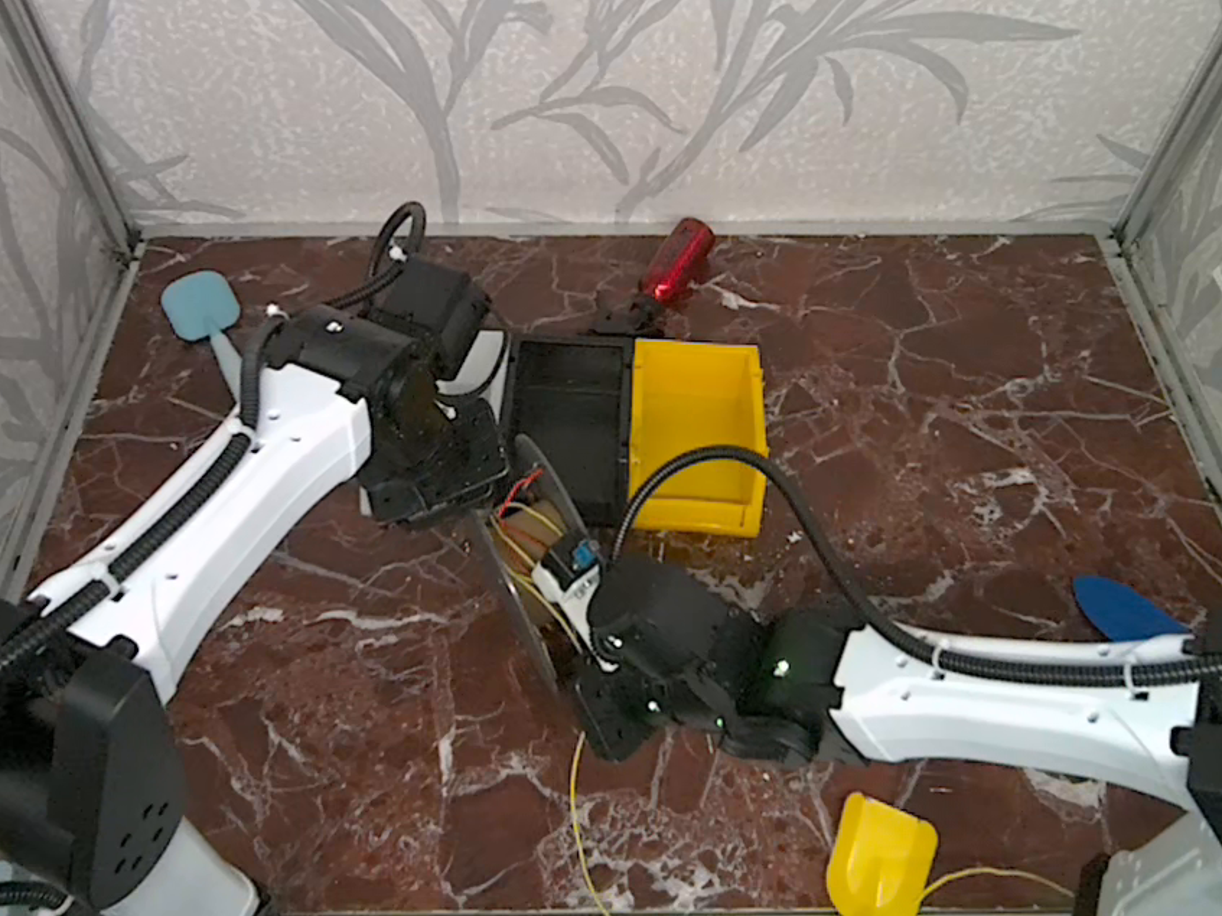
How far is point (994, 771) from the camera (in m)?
0.86
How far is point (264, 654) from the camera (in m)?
0.92
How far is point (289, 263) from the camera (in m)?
1.21
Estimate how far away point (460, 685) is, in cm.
89.6
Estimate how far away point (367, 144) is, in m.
1.19
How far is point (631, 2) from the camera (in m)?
1.06
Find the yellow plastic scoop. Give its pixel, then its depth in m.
(880, 853), 0.804 m
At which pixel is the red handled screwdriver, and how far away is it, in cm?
(686, 253), 116.8 cm
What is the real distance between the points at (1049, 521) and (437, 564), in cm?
57.4
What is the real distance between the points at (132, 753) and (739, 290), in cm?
86.2
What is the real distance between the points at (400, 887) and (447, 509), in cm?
30.2
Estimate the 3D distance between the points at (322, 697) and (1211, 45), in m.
1.06
